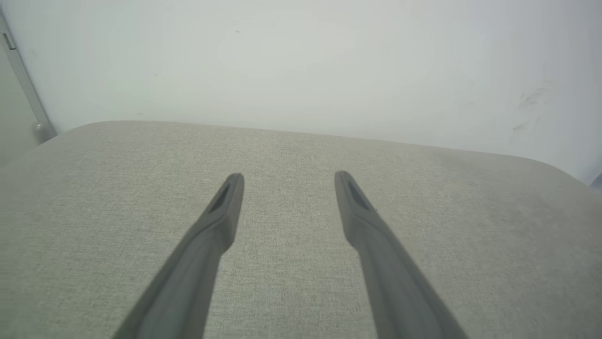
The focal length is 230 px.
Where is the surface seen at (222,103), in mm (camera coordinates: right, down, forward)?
(-212, -158, 634)

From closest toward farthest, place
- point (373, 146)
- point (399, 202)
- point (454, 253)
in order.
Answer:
point (454, 253) < point (399, 202) < point (373, 146)

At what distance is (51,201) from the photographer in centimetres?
25.0

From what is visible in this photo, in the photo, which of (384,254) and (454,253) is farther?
(454,253)

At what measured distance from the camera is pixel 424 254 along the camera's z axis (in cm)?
24.9

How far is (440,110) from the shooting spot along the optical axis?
66.6 centimetres

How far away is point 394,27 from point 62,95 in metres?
0.90

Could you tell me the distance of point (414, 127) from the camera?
691 mm

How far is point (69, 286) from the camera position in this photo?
0.588 feet

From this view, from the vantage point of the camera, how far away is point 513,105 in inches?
26.14

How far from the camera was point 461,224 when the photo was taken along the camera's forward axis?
29.1 centimetres

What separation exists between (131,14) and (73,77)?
0.25 m

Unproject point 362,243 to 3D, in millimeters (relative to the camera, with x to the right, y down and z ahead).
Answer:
(21, 27, 77)

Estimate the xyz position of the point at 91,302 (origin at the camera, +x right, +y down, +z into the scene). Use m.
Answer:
(-0.165, 0.112, 0.173)

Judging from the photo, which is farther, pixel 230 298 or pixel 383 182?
pixel 383 182

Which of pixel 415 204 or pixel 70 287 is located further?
pixel 415 204

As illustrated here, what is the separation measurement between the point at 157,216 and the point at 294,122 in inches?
18.72

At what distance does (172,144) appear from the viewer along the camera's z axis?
380mm

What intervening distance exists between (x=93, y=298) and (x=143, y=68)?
1.908 ft

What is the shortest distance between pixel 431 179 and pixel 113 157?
490 mm

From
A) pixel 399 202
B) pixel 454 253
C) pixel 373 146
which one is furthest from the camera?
pixel 373 146

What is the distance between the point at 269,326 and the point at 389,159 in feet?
1.08

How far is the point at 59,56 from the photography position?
556 millimetres
